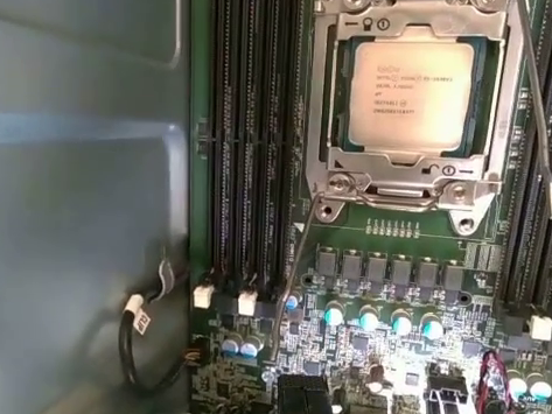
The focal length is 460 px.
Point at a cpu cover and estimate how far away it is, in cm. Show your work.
Pixel: (406, 180)
Edges: (311, 91), (516, 103)
Size in the image = sqrt((516 - 311)**2 + (103 - 91)**2) = 205 px
True size ~ 7.6 cm
Distance = focal length * true size / size in the image = 460 * 7.6 / 205 = 17.1 cm
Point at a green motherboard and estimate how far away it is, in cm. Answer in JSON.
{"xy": [396, 344], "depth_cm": 20.3}
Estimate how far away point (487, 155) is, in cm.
17.4
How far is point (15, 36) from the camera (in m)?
0.107
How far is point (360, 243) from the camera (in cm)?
19.6
